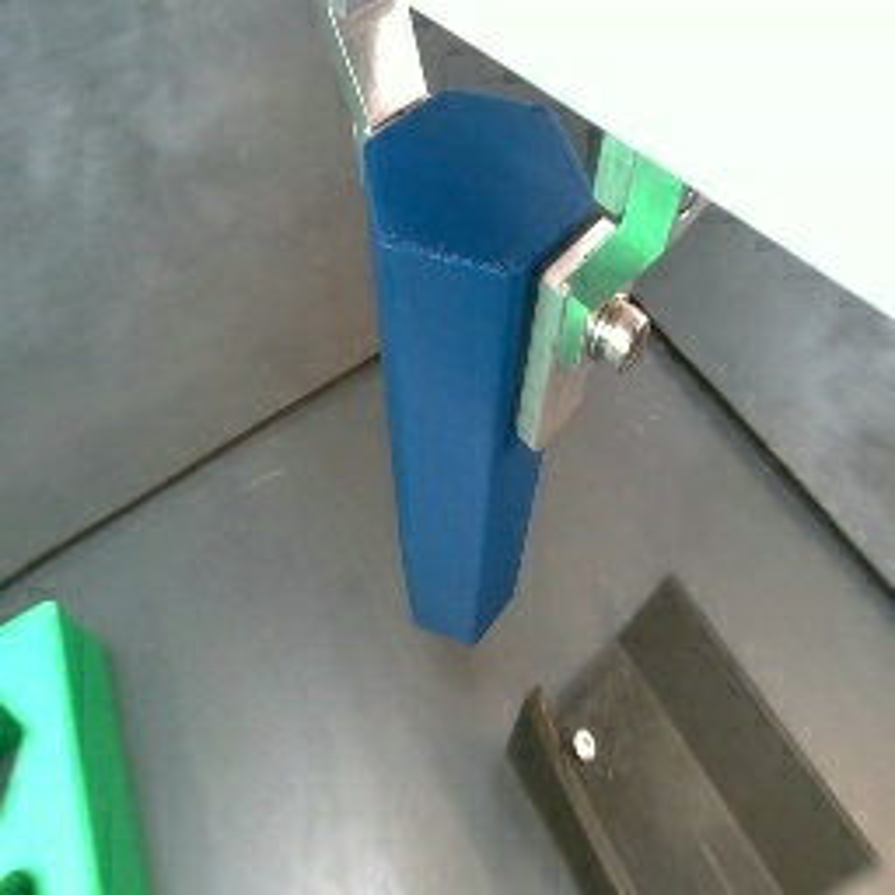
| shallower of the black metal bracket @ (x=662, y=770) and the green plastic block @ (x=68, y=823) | The green plastic block |
